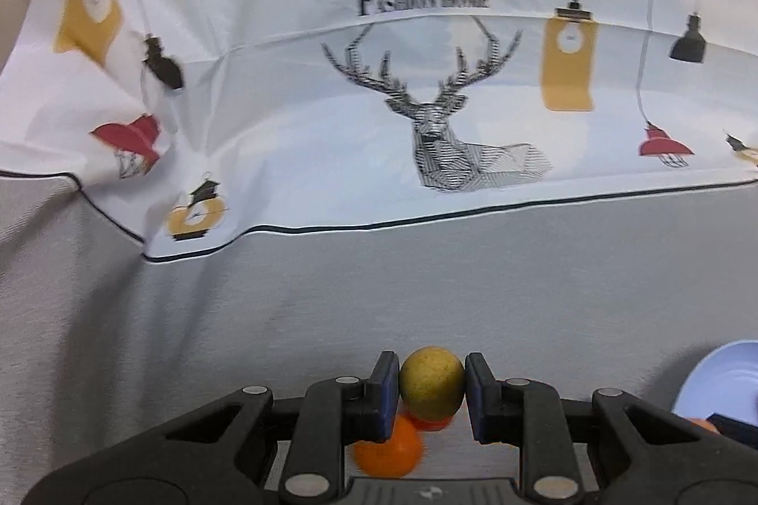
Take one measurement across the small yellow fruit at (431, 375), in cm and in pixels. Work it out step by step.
True size ≈ 2.6 cm
Opposite edges: (431, 346), (431, 421)
Size in the image = 421 - 346 = 75 px
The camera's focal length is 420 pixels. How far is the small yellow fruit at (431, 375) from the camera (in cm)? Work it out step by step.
Depth = focal length · true size / size in the image = 420 · 2.6 / 75 = 14.6 cm
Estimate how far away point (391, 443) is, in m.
0.209
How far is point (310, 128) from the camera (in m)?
0.377
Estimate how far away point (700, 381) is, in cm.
24.4
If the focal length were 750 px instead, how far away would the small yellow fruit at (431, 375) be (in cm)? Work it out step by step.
Depth = focal length · true size / size in the image = 750 · 2.6 / 75 = 26.0 cm
